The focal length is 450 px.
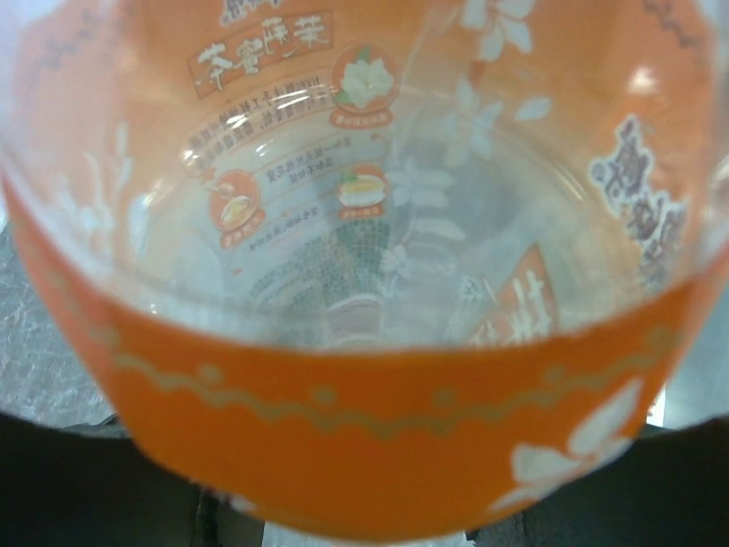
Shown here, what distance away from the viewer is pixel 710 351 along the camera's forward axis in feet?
1.42

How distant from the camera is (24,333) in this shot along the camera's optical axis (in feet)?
1.78

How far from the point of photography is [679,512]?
0.099 ft

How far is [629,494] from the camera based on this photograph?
3.1 centimetres

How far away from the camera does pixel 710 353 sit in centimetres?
43.2

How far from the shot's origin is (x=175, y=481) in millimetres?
31

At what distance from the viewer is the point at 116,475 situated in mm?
32

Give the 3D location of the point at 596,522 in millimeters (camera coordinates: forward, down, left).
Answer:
(30, 17, -15)

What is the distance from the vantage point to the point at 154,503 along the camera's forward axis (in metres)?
0.03

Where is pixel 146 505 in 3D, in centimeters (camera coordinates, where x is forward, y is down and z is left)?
(3.1, 1.6, 1.6)

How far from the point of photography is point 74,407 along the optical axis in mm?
498
